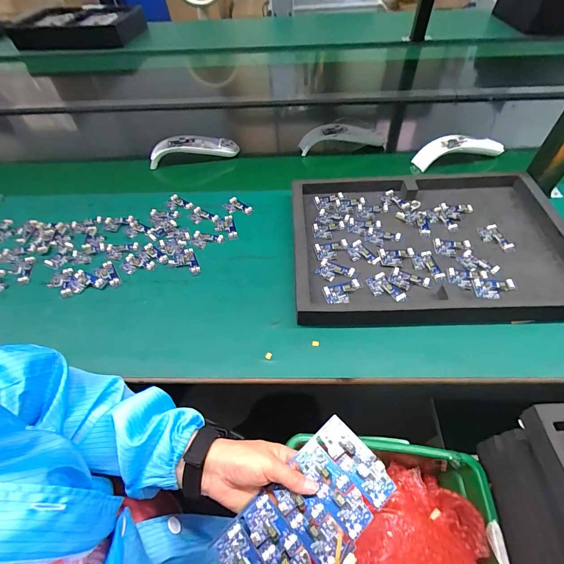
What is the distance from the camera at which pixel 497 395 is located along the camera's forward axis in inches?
22.76

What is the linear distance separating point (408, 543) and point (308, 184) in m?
0.55

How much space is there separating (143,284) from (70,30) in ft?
4.58

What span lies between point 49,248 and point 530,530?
0.83m

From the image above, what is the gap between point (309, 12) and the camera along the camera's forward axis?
1.60m

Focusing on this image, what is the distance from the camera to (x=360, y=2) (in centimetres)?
149.0

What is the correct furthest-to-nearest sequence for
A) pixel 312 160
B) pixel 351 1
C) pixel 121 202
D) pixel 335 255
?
pixel 351 1, pixel 312 160, pixel 121 202, pixel 335 255

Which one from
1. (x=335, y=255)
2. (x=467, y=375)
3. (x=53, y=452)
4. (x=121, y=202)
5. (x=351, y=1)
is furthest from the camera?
(x=351, y=1)

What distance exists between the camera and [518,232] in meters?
0.53

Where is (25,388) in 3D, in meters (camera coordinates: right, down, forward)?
(-0.242, 0.101, 0.303)

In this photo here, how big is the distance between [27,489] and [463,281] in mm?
523

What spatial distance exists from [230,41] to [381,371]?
4.323 feet

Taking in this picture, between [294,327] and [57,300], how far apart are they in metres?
0.38

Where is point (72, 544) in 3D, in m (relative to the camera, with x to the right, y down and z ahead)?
(-0.147, 0.184, 0.225)

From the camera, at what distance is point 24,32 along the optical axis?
128.5 centimetres

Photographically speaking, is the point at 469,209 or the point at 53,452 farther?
the point at 469,209

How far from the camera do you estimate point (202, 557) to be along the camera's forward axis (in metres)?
0.41

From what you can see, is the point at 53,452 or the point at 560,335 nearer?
the point at 53,452

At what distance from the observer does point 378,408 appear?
0.66m

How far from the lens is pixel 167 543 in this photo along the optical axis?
0.38 meters

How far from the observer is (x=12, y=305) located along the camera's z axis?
509mm

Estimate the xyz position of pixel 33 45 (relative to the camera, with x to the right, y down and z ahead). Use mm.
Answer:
(-991, -941, 1281)
